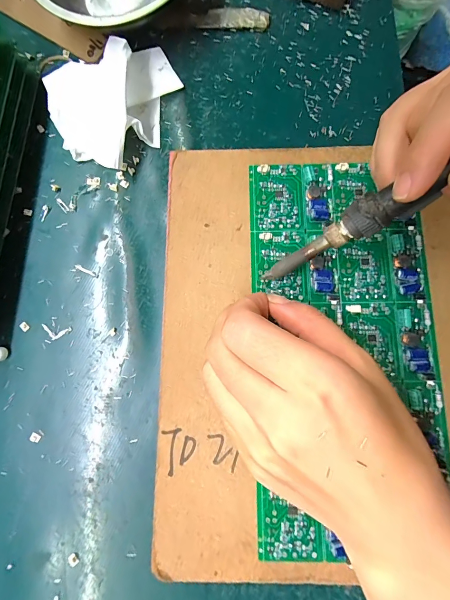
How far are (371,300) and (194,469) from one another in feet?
0.47

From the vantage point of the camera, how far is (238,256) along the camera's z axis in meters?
0.22

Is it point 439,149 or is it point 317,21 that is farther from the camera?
point 317,21

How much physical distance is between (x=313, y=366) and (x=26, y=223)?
223mm

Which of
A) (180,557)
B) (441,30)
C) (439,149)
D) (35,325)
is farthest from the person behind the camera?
(441,30)

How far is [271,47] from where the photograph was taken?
0.24m

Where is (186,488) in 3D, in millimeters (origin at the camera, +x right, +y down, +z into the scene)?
(-22, 107, 210)

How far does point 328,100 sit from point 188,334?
20.4 cm

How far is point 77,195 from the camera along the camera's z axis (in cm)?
23.8

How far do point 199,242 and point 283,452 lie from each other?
0.434 feet

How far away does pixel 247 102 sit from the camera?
242mm

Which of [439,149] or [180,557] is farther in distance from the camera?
[180,557]

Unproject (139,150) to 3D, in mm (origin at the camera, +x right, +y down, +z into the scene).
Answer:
(-65, -114, 240)

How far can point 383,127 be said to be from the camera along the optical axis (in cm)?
15.8

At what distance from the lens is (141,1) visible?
249 millimetres

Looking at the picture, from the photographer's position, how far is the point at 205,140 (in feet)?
0.79

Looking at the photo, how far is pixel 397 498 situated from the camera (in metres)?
0.14

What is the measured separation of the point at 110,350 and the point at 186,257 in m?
0.08

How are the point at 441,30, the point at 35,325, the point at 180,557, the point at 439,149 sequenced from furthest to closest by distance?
the point at 441,30
the point at 35,325
the point at 180,557
the point at 439,149

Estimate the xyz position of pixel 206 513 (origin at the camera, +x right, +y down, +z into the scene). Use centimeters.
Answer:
(-1.0, 12.0, 20.9)

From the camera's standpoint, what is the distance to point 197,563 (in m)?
0.21

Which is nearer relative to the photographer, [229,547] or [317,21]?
[229,547]

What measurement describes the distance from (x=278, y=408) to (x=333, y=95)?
0.23 meters
